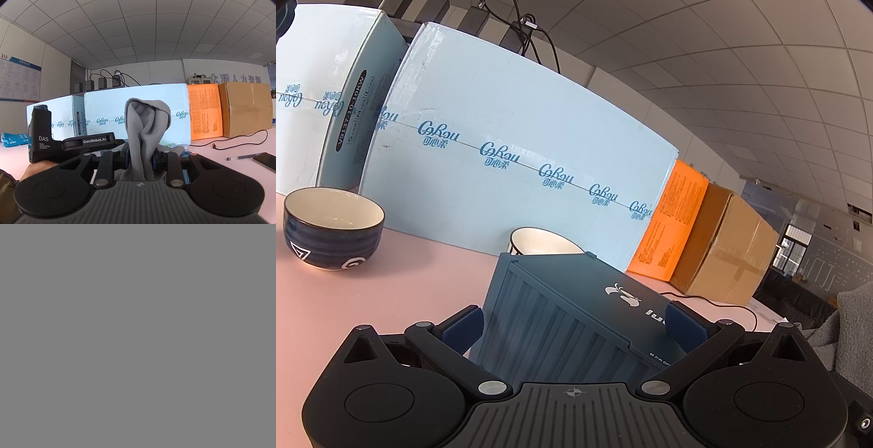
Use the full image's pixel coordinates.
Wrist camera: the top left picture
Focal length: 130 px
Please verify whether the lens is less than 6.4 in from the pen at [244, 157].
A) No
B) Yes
A
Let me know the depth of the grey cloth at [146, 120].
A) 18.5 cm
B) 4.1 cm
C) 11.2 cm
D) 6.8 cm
C
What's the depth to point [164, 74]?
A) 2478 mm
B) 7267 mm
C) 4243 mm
C
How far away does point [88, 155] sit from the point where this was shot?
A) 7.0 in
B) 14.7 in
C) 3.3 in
C
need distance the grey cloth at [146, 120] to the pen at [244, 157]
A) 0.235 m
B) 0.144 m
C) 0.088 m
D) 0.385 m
D
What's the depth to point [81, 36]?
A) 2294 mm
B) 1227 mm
A
